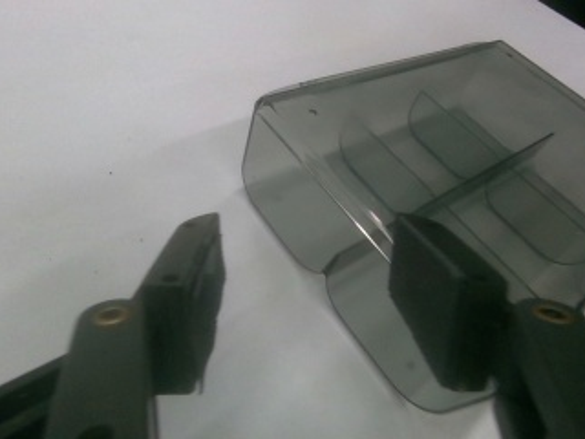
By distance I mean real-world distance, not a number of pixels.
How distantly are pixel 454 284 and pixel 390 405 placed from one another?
0.088 metres

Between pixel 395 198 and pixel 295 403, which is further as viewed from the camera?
pixel 395 198

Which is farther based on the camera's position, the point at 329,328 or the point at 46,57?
the point at 46,57

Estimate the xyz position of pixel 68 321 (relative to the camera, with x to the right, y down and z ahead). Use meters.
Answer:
(-0.075, 0.034, 0.128)

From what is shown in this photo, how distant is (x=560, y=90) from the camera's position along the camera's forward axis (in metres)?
0.231

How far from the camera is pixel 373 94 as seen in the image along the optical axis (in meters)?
0.199

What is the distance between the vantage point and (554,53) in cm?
40.3

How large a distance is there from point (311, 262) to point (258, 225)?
0.030 meters

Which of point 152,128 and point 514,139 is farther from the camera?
point 514,139

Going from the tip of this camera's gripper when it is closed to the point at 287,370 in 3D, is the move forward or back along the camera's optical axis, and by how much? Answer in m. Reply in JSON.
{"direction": "forward", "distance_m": 0.026}

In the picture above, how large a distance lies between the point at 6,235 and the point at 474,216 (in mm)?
213

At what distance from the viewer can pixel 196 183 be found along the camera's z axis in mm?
178

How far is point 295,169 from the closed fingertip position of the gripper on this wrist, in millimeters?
39

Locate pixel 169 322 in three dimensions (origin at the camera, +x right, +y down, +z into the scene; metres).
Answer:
(-0.022, 0.018, 0.070)

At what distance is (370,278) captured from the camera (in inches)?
5.34

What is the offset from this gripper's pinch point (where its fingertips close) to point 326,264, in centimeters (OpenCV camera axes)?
(1.0, 0.9, 3.7)

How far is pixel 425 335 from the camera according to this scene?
8.4 cm

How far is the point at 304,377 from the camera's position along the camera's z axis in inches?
5.51

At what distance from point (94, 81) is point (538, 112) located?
0.252m

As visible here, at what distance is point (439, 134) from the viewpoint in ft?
0.810

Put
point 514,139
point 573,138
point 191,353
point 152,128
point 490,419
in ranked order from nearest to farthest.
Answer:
point 191,353, point 490,419, point 152,128, point 573,138, point 514,139

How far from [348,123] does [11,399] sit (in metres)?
0.178

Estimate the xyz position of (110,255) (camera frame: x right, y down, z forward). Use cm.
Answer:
(-6.9, 1.3, 14.6)

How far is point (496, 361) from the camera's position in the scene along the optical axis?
0.073 metres

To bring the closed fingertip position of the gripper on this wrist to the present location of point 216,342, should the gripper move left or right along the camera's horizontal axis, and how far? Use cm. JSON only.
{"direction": "left", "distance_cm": 3.0}

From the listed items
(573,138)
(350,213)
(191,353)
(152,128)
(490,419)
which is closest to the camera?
(191,353)
